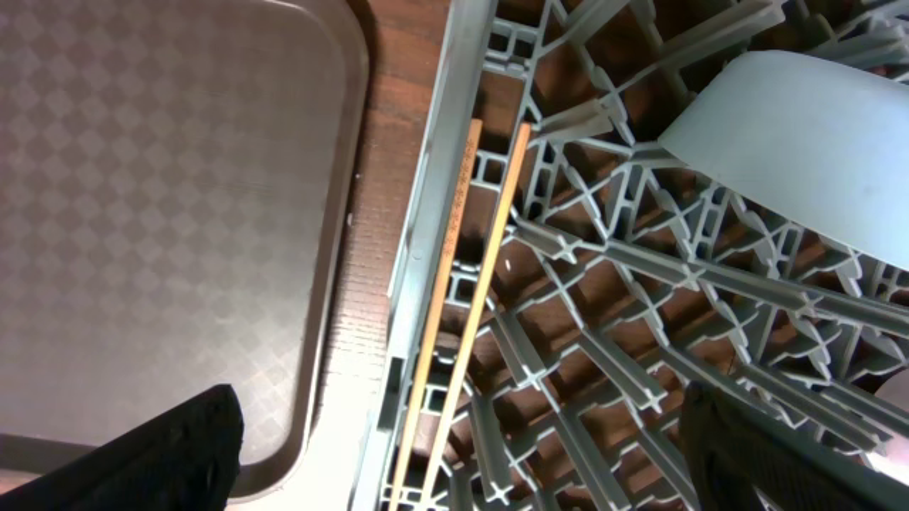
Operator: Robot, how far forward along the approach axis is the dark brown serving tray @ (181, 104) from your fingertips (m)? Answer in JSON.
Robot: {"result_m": 0.187}
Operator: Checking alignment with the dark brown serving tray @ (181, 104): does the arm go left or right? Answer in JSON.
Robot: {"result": "left"}
